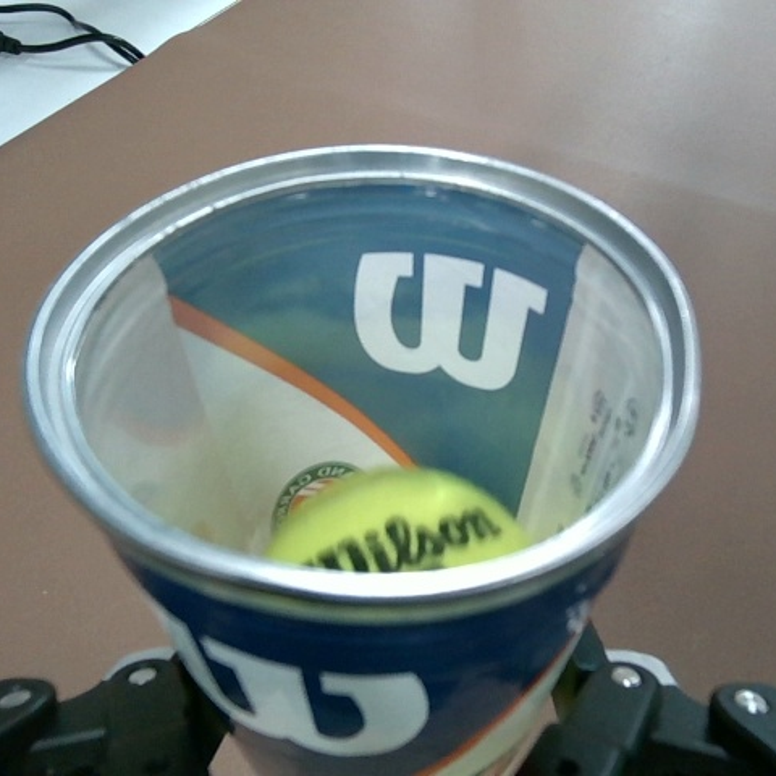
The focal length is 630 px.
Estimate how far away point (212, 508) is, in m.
0.147
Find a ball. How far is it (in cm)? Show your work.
Pixel: (395, 531)
Endpoints: (279, 525), (511, 514)
Size in the image = √((511 - 279)² + (525 - 514)²) = 232 px
True size ≈ 5.7 cm
Distance from the camera = focal length · true size / size in the image = 630 · 5.7 / 232 = 15.5 cm
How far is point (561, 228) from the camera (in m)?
0.120
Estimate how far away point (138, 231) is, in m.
0.113
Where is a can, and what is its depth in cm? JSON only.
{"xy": [453, 307], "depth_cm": 13.8}
